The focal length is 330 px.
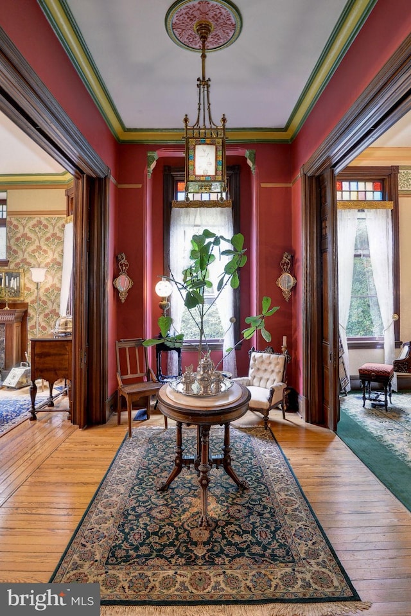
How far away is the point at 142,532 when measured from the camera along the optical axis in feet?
7.89

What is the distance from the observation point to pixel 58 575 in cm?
201

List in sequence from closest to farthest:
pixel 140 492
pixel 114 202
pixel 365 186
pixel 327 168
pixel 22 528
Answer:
1. pixel 22 528
2. pixel 140 492
3. pixel 327 168
4. pixel 114 202
5. pixel 365 186

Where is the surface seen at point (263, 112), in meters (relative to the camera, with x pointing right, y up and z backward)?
(0.82, 2.74, -4.66)

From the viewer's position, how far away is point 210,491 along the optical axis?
9.55 feet

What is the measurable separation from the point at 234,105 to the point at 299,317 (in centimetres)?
305

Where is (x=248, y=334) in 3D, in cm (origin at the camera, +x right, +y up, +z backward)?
(51, -31, -391)

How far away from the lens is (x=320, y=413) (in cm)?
451

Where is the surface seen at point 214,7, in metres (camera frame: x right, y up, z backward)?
(0.08, 2.63, -2.91)

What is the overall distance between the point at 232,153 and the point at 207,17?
2.37 metres

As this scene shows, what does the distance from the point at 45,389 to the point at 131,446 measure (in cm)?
321

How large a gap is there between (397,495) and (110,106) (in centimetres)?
540

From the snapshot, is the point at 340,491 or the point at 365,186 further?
the point at 365,186

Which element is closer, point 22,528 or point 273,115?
point 22,528

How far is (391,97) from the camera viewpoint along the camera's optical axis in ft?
8.59

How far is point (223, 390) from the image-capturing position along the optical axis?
9.62ft

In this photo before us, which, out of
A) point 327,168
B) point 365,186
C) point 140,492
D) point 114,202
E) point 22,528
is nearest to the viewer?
point 22,528

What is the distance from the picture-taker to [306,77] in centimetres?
387

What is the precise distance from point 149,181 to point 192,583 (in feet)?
17.1

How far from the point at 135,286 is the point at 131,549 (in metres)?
3.58

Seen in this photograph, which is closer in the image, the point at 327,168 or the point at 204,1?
the point at 204,1

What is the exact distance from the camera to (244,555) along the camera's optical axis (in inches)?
85.4

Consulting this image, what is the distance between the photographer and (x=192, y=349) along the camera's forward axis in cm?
588
